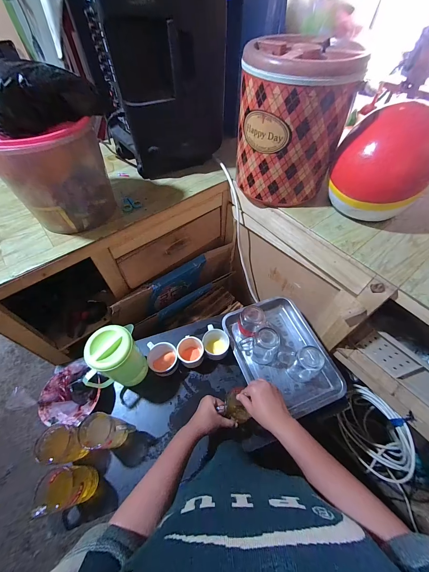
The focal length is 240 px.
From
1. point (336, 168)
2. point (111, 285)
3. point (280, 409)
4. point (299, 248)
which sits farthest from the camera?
point (111, 285)

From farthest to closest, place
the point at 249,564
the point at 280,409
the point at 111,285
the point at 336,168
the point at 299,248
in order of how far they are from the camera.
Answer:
the point at 111,285
the point at 299,248
the point at 336,168
the point at 280,409
the point at 249,564

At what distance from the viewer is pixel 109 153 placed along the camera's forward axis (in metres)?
0.92

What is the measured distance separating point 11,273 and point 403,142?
95.3cm

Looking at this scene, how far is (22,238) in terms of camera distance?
2.118 ft

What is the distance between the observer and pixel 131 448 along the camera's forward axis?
0.62 m

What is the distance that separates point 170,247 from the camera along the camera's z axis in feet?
2.68

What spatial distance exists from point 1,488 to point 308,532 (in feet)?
5.53

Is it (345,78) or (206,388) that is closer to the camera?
(345,78)

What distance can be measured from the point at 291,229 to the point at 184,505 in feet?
2.10

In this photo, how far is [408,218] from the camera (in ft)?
2.21

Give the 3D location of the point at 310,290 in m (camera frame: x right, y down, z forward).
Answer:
(0.324, 0.016, 0.797)

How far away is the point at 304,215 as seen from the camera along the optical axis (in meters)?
0.68

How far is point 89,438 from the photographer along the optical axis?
53.8 cm

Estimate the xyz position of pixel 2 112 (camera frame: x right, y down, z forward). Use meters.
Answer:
(-0.382, -0.313, 0.425)

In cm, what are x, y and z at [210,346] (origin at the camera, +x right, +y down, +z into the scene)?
(-1.2, 19.3, 75.4)

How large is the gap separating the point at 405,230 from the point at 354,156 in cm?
27.3

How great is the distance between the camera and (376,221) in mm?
670

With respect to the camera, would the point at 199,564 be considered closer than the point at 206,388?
Yes

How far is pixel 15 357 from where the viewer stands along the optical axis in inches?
62.62

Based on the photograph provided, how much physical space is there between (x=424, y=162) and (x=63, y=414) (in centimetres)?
108.7

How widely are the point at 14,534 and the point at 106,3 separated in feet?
6.61

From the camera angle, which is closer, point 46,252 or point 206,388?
point 46,252
